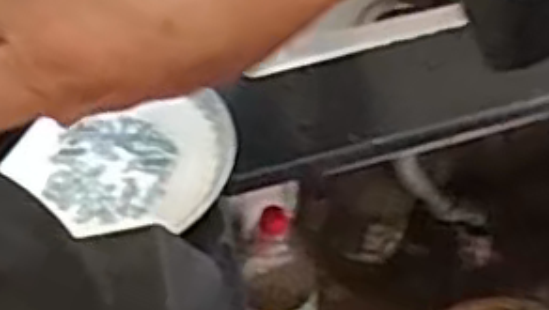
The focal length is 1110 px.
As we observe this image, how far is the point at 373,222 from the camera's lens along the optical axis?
1591 mm

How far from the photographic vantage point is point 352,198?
157.1 centimetres

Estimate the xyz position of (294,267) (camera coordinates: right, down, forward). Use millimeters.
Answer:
(27, 153, 1521)

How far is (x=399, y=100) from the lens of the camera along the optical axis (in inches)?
40.64

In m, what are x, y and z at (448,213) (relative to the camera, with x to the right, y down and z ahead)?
(0.222, 0.074, 1.428)

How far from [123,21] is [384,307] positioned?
4.760 feet

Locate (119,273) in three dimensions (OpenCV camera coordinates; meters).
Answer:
(-0.085, 0.065, 0.611)

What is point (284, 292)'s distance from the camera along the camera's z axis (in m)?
1.541

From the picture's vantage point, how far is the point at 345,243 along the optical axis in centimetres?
164.1

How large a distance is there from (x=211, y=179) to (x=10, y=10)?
442 millimetres

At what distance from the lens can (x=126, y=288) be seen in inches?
23.96

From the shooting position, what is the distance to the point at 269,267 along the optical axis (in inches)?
59.40

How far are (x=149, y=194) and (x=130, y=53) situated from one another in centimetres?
44.7

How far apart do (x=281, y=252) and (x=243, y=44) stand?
1.198 metres

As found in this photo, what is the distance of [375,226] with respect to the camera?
5.212 ft

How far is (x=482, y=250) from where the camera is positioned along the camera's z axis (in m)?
1.599
